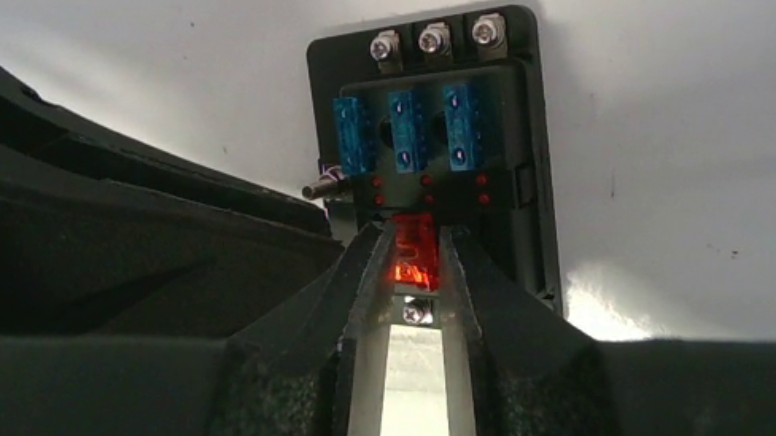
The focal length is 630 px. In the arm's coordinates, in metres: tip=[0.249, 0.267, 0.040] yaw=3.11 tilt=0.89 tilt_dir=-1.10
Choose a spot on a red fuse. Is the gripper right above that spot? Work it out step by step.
Red fuse: at (414, 268)
Spot straight below the gripper: (410, 234)
Offset right in the image ~ 0.000 m
Offset up in the image ~ -0.009 m
Image right, in the arm's axes = (cos(yaw), sin(yaw)) = (cos(3.11), sin(3.11)) = (-1.000, 0.032)
Image up, in the arm's axes = (-sin(yaw), cos(yaw)) = (-0.032, -1.000)
Move = offset right * image right + offset up * image up = 0.000 * (-1.000, 0.032) + (-0.009) * (-0.032, -1.000) = (0.000, 0.009) m
New position = tip + move = (0.249, 0.267) + (0.000, 0.009) = (0.249, 0.276) m
Length of the move = sqrt(0.000**2 + 0.009**2) = 0.009 m
Lined up (within 0.02 m)? 0.009 < 0.02, so yes
